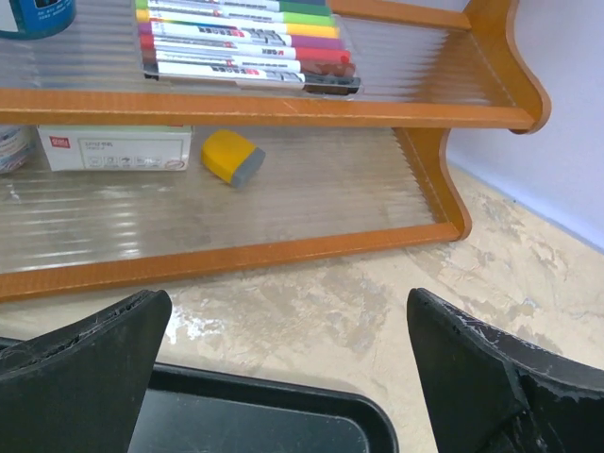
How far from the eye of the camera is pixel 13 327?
11.46 inches

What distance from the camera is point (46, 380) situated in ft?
0.26

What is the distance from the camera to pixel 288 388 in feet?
1.02

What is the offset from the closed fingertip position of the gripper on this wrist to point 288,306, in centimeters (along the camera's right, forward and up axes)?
(-0.6, 21.9, -4.6)

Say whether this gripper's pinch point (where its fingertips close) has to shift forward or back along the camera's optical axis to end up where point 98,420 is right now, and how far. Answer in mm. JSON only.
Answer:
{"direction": "back", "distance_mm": 47}

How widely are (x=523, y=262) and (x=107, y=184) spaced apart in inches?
18.44

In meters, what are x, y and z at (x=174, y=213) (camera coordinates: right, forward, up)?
(-0.117, 0.372, 0.012)

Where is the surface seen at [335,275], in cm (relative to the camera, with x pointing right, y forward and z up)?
(3.3, 39.8, -4.8)

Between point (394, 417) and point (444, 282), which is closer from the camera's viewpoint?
point (394, 417)

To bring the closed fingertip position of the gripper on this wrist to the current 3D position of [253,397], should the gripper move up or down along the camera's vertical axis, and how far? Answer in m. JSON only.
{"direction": "down", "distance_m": 0.107}

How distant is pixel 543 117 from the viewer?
34.6 cm

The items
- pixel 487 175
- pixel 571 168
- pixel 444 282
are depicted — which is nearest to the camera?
pixel 444 282

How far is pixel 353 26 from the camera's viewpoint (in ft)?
1.14

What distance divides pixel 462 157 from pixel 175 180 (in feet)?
1.24

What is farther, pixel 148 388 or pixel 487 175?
pixel 487 175

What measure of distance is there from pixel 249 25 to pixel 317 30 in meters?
0.05

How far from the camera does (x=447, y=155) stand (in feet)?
1.82

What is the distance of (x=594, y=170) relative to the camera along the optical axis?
492 mm

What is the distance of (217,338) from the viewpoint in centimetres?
33.3

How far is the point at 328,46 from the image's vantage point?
0.963 ft

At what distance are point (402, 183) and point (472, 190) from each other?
10.7 cm

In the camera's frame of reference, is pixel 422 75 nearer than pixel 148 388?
No

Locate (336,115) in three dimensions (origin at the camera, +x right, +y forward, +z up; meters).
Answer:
(0.023, 0.274, 0.074)

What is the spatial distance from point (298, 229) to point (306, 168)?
80 millimetres

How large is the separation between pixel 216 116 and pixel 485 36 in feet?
0.97

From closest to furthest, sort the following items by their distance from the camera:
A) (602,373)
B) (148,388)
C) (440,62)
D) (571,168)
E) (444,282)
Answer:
(602,373)
(148,388)
(440,62)
(444,282)
(571,168)

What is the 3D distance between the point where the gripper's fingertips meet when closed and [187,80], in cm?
15.8
